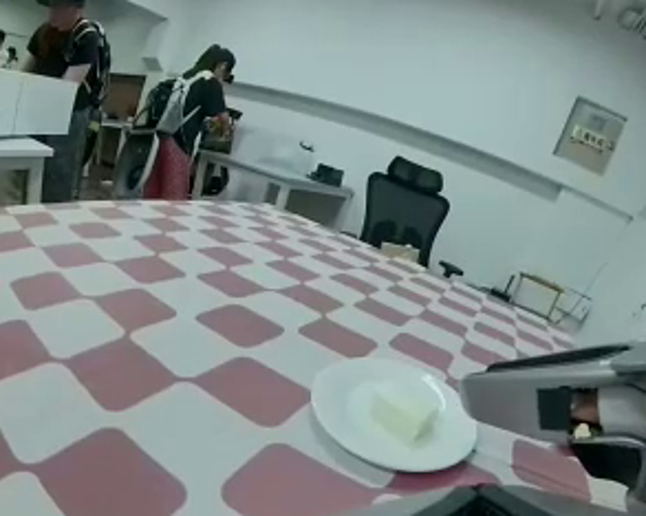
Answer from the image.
Estimate the distance that separates the surface at x=488, y=287 and the food @ x=402, y=415.
A. 2.76 metres B. 5.72 metres
A.
If I'm looking through this camera, how far away is the food @ x=402, y=415?
A. 0.25 metres B. 0.41 metres
A.
What is the distance between the camera and the plate @ x=338, y=411?
A. 0.46 metres B. 0.26 metres
B.
What's the distance to the surface at x=488, y=95 from the camera position?
A. 1.46 metres B. 2.52 metres
B.
